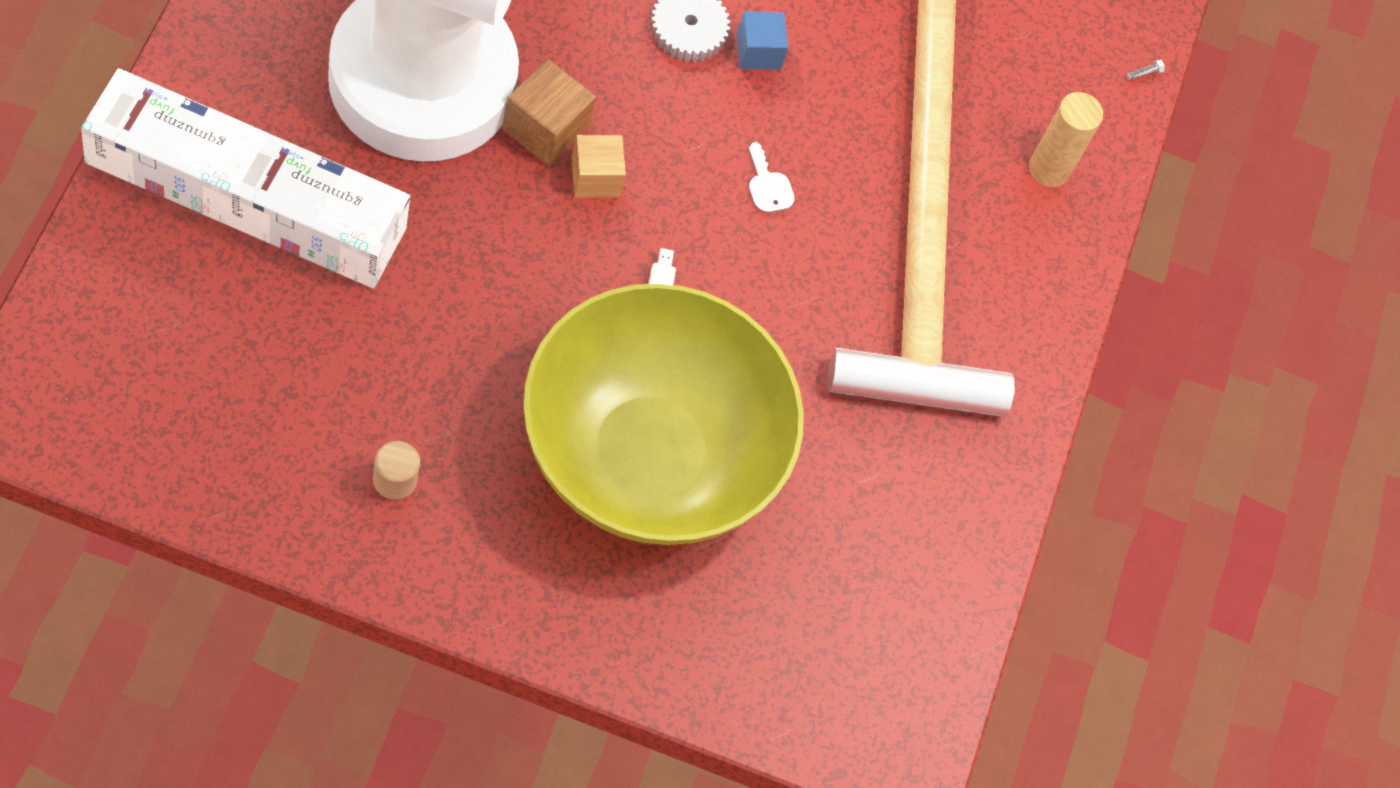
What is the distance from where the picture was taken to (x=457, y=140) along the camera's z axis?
5.130ft

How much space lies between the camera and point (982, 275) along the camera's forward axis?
161.2 cm

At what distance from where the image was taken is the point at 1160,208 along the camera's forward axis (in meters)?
2.616

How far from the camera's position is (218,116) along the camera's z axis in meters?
1.523

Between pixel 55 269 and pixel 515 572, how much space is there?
32.8 cm

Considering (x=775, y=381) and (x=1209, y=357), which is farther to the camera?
(x=1209, y=357)

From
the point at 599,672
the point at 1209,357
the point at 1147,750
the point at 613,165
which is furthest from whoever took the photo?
the point at 1209,357

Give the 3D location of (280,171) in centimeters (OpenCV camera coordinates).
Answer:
(-24.8, -13.2, 151.4)

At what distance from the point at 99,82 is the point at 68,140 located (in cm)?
7.1

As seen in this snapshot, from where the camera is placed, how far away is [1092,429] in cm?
249.4

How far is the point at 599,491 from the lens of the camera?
1.499 m

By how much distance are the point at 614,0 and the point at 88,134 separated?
13.90 inches

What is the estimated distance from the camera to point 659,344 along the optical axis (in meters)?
1.532

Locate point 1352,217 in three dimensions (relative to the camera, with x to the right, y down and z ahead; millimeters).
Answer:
(676, -183, 2650)

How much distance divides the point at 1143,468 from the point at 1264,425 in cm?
14.0

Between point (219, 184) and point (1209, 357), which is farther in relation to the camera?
point (1209, 357)

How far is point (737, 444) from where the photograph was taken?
4.993 feet
